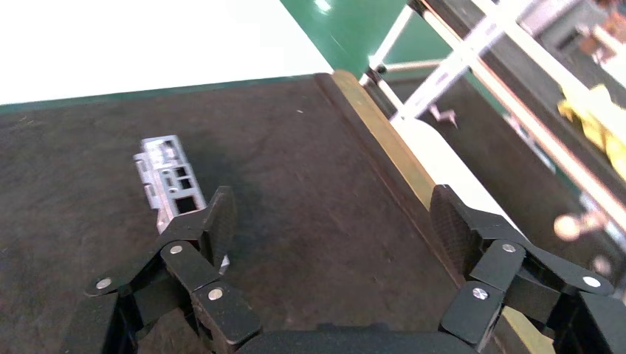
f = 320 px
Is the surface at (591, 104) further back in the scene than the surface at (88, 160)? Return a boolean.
True
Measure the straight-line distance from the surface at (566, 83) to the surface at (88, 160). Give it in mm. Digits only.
933
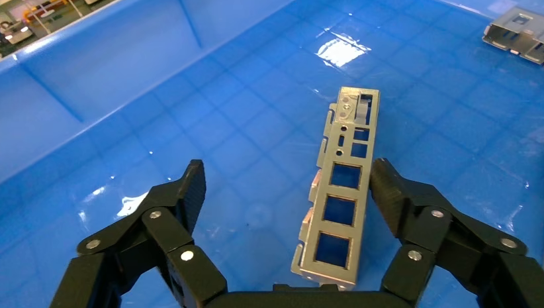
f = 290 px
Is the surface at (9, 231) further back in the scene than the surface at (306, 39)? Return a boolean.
False
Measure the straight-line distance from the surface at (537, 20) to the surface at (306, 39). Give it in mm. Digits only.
170
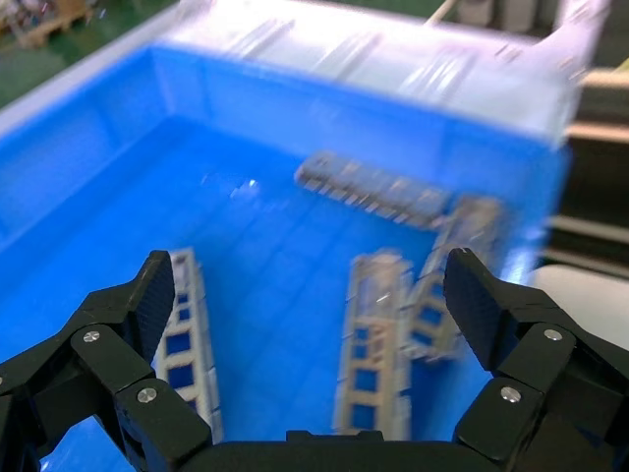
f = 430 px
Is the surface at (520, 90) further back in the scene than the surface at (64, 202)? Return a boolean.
True
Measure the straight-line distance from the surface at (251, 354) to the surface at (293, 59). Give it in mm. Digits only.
405
